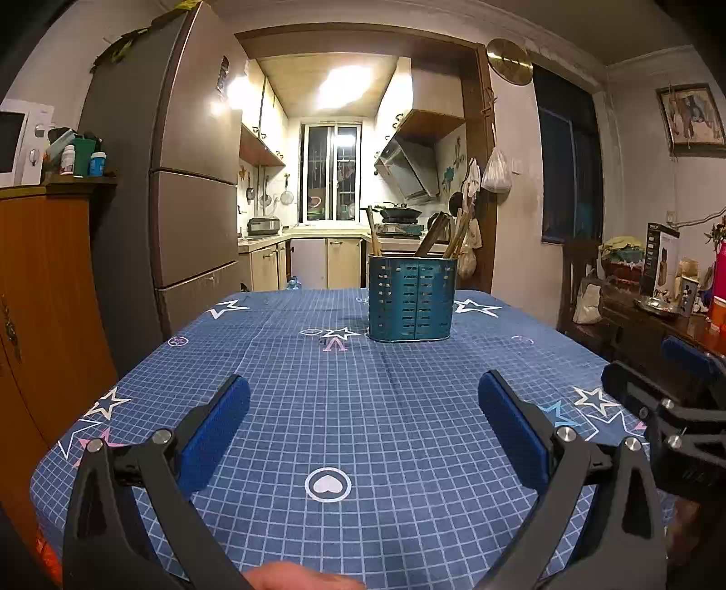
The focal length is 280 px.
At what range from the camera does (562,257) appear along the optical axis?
1.470 m

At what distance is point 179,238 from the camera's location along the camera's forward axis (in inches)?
28.00

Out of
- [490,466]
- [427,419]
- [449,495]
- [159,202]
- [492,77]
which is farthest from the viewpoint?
[492,77]

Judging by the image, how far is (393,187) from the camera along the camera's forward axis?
10.657 feet

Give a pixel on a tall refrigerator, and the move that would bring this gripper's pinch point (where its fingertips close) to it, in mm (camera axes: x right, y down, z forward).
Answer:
(182,191), offset (-571, -376, 555)

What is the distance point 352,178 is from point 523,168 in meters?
2.511

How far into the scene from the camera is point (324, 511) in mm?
158

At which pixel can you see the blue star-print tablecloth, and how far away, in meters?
(363, 409), 0.285 meters

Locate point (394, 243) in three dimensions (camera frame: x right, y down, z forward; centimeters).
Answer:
(17.3, -34.0, 163.9)

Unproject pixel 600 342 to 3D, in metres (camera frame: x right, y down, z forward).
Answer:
(1.366, 0.246, 1.176)

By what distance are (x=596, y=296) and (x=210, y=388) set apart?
1.928 meters

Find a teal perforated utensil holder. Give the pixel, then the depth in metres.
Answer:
[411,300], 0.447 metres

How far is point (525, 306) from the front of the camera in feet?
4.975

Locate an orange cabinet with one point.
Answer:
(41, 309)

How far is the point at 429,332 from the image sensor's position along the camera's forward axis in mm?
463

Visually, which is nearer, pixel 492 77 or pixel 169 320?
pixel 169 320

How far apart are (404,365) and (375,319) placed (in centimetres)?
10.9

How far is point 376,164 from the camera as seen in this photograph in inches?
121.56

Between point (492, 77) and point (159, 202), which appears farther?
point (492, 77)

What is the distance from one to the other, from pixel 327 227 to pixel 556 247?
2.594 m

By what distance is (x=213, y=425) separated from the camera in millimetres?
78
